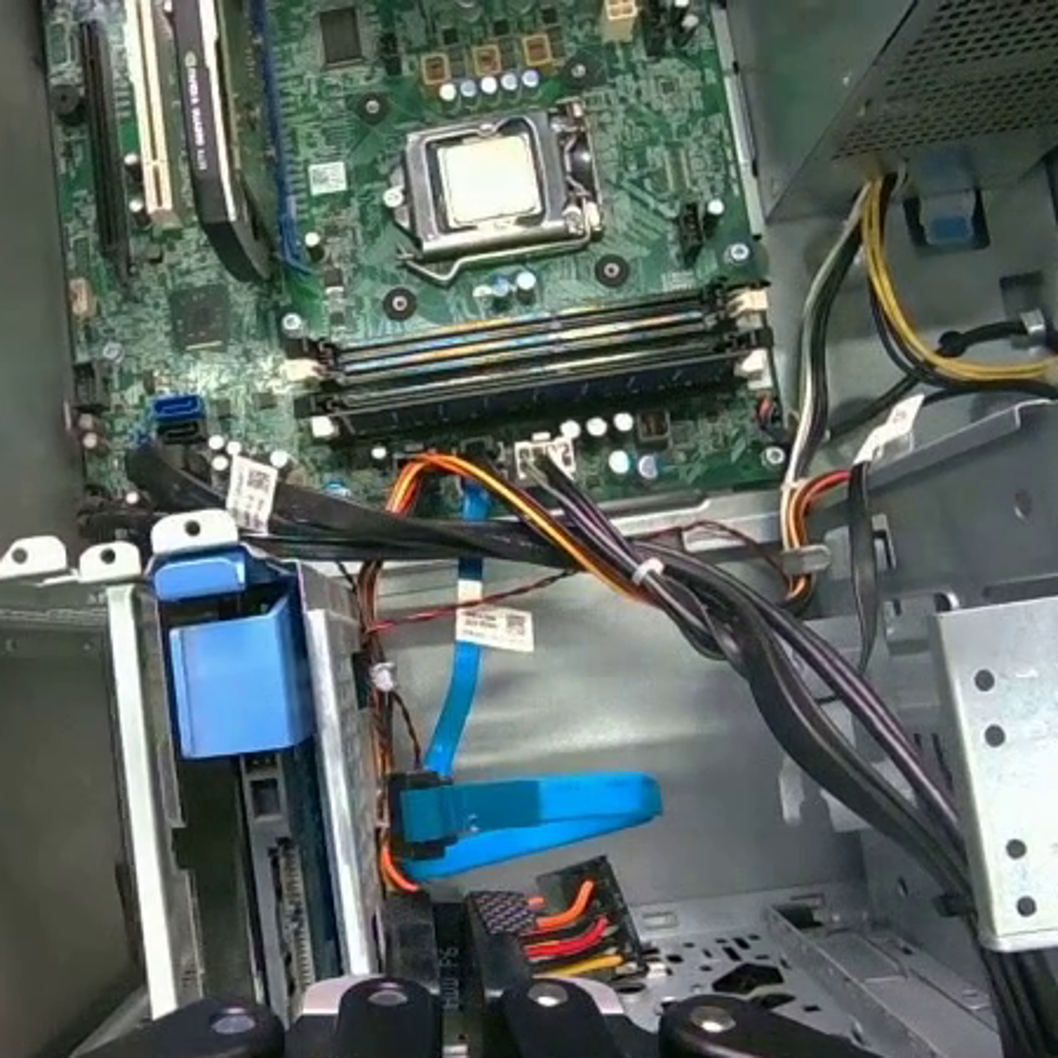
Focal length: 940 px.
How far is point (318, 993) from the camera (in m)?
0.12
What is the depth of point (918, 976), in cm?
25.8
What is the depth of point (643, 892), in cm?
32.7
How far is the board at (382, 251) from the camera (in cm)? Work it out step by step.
Real span ≈ 25.0 cm
Edges: (64, 251), (760, 251)
Span in pixels = 760 - 64 = 696 px
Depth = focal length · real span / span in pixels = 940 · 25.0 / 696 = 33.8 cm
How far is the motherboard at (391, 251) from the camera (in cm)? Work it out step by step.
Real span ≈ 24.9 cm
Edges: (67, 251), (760, 251)
Span in pixels = 760 - 67 = 693 px
Depth = focal length · real span / span in pixels = 940 · 24.9 / 693 = 33.8 cm
